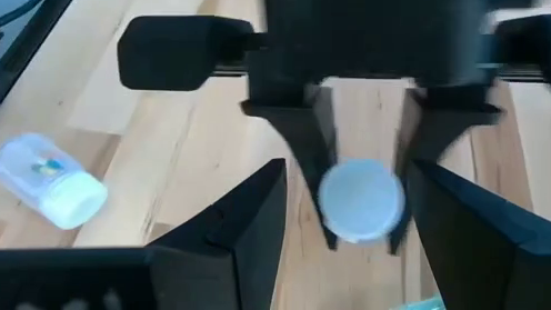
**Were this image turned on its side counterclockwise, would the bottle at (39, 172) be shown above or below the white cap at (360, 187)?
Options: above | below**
below

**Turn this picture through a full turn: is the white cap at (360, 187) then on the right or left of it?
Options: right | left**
right

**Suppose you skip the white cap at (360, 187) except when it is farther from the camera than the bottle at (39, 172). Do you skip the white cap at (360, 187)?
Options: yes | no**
yes

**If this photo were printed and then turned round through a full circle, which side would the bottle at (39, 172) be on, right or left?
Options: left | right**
left

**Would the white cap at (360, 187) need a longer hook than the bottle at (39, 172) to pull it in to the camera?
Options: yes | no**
no

